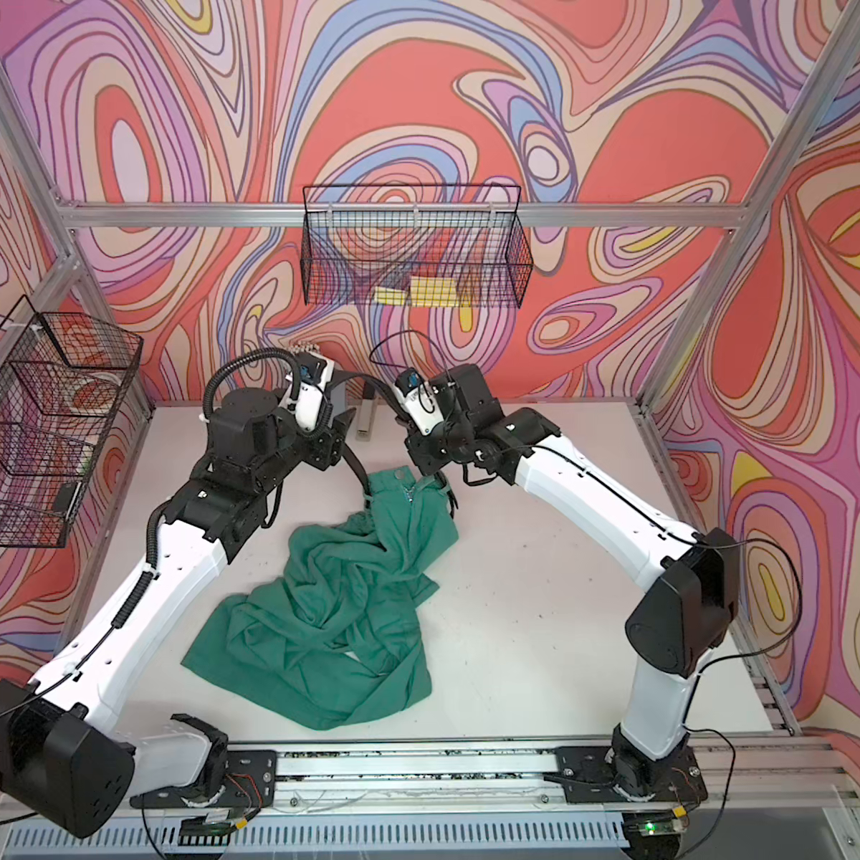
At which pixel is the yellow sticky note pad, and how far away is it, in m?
(422, 297), 0.854 m
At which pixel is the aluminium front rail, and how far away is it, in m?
(759, 775), 0.766 m
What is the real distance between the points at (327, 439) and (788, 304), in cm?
78.5
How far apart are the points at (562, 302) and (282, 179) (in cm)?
60.0
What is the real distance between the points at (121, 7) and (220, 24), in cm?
13.1
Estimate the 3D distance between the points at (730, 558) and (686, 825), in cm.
47.1
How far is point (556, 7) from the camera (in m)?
0.73
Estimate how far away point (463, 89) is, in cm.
80.4
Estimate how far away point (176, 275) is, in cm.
102.2
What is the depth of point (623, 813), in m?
0.73
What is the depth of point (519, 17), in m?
0.74
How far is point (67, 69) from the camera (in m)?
0.76
